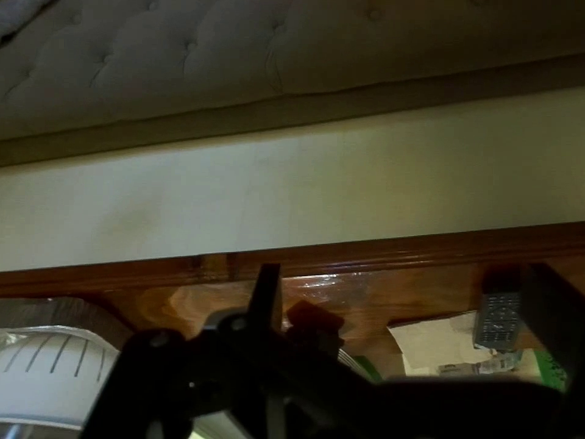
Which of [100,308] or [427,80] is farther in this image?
[427,80]

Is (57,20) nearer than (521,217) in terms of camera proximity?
No

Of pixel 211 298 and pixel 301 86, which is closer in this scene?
pixel 211 298

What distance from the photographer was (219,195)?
31.49 inches

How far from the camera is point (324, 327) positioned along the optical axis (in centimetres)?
65.1

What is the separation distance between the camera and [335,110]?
0.81 m

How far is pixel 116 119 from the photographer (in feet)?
2.77

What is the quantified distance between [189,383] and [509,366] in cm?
99.9

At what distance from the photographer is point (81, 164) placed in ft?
3.08

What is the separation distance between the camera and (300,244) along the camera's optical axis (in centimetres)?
70.0

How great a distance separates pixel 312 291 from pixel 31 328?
0.37 meters

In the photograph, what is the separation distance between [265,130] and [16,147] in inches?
19.85

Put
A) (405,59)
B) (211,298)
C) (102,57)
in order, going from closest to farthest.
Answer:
(211,298), (405,59), (102,57)

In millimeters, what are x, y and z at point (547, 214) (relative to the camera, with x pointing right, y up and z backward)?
(369, 7, -625)

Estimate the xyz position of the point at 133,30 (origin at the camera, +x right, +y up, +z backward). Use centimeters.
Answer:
(-28.3, 33.8, -81.9)

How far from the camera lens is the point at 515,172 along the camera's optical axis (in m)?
0.68

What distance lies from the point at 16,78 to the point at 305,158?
0.55 metres

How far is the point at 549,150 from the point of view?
2.247 feet

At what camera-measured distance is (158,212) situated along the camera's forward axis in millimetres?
810

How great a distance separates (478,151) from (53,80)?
74.9 cm

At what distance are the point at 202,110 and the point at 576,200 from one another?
634 mm

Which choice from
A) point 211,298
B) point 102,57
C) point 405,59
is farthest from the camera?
point 102,57

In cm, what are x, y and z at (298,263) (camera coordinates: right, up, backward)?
(0.8, -5.3, -54.4)
